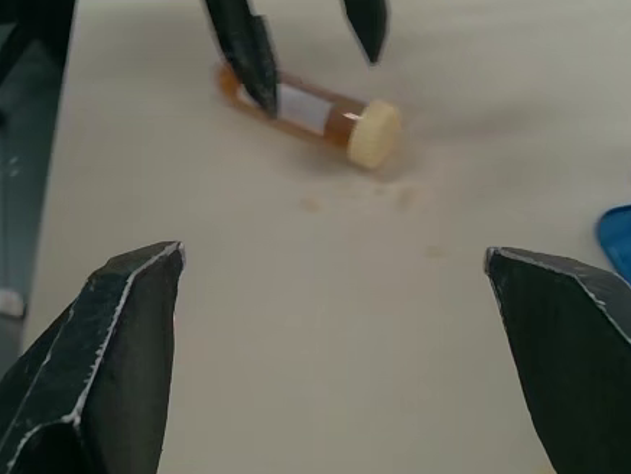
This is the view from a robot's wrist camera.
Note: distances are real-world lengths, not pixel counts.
1. How far do you reckon the spot at pixel column 254, row 110 is from the spot at pixel column 510, row 294?
Close to 24.3cm.
2. Is it the spot at pixel column 246, row 100 or the spot at pixel column 110, row 340 that's farther from the camera?
That's the spot at pixel column 246, row 100.
3. From where the camera sits, does the spot at pixel column 100, row 273 lie nearer than the spot at pixel column 269, row 169? (yes/no)
Yes
4. Which is the closer of the two, the spot at pixel column 511, row 276 or the spot at pixel column 254, row 110?
The spot at pixel column 511, row 276.
5. Tell me the distance from the camera to the spot at pixel column 510, row 294.
About 9.5cm from the camera.
